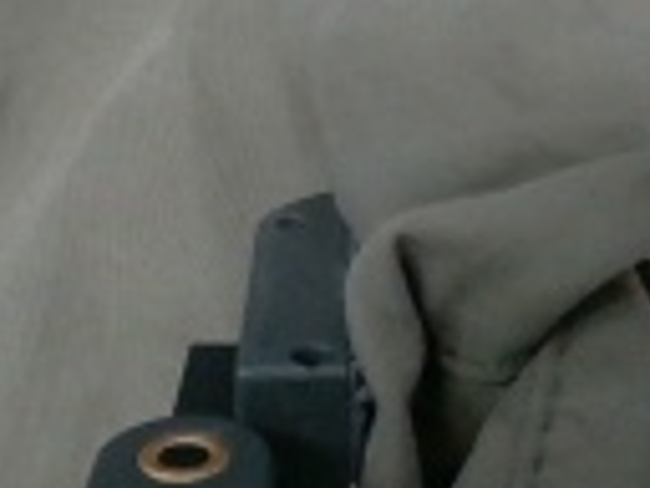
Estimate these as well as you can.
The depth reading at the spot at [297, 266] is 90 mm.
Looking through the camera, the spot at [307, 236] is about 94 mm away.
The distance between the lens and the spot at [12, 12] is 151 mm.
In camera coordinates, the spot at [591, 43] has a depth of 82 mm.
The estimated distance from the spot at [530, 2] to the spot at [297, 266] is 28 mm.
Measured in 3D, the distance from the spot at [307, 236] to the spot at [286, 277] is 7 mm.
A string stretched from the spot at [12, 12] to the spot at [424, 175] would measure 89 mm.
